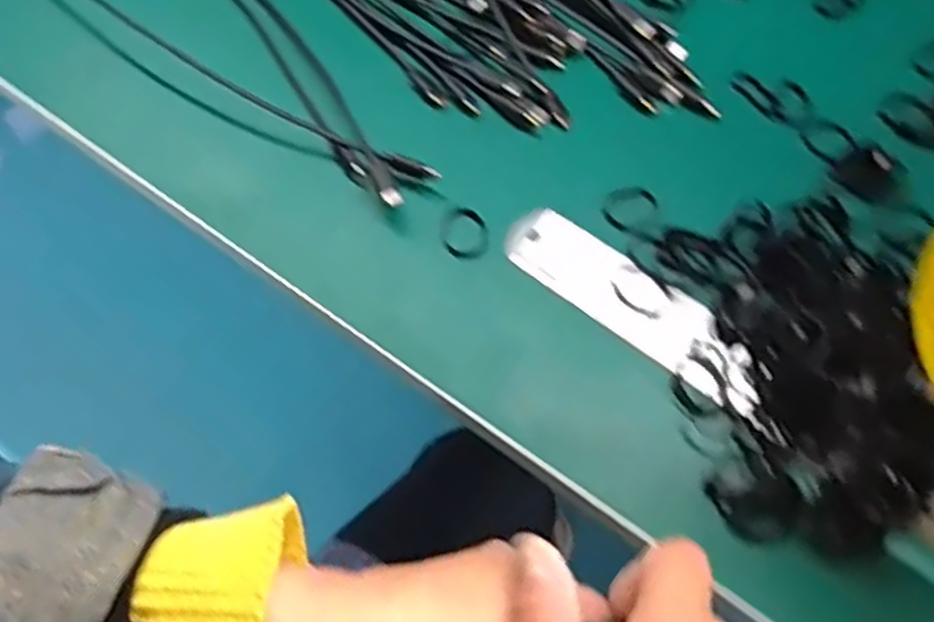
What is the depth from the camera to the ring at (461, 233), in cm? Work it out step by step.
Edge pixels: (464, 206), (464, 260)
Real size across the view ≈ 2.7 cm
Size in pixels = 260 − 206 = 54 px
Focal length ≈ 790 px
Distance = focal length × real size / size in pixels = 790 × 2.7 / 54 = 39.5 cm
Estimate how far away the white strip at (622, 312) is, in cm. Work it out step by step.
Edge pixels: (515, 223), (756, 393)
Real size across the view ≈ 14.2 cm
Size in pixels = √((756 − 515)² + (393 − 223)²) = 295 px
Distance = focal length × real size / size in pixels = 790 × 14.2 / 295 = 38.0 cm
